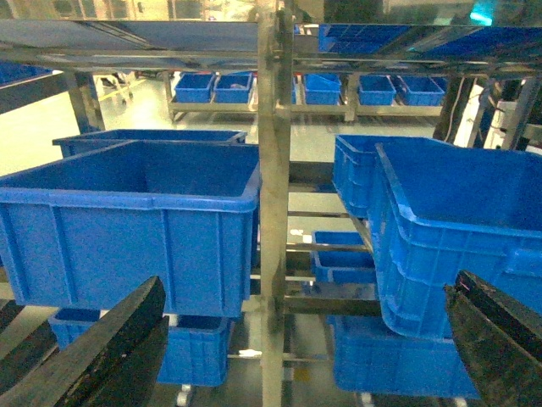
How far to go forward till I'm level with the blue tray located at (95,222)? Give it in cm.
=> The blue tray located at (95,222) is 27.9 cm ahead.
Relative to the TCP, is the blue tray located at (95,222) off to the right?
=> no
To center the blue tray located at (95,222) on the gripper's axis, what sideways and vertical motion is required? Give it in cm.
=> The in-plane displacement from the gripper axis to the blue tray located at (95,222) amounts to 23.2 cm left and 15.5 cm down.
